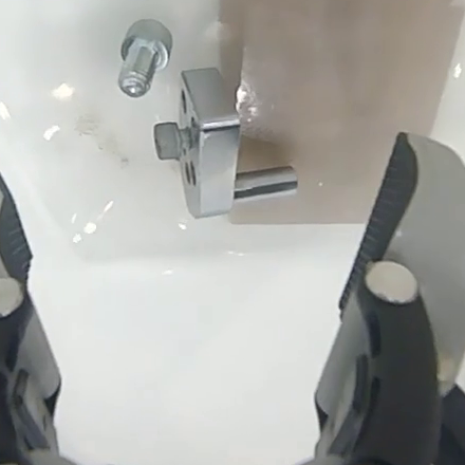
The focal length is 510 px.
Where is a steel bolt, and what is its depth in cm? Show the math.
Pixel: (141, 52)
Edge pixels: (124, 93), (160, 22)
Size in the image = √((160 - 124)² + (93 - 22)²) = 80 px
Actual size ≈ 2.1 cm
Depth = focal length · actual size / size in the image = 510 · 2.1 / 80 = 13.4 cm
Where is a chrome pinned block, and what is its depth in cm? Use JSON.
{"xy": [207, 153], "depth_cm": 13.4}
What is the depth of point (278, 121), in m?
0.150
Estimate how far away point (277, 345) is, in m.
0.242
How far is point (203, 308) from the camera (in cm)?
22.4
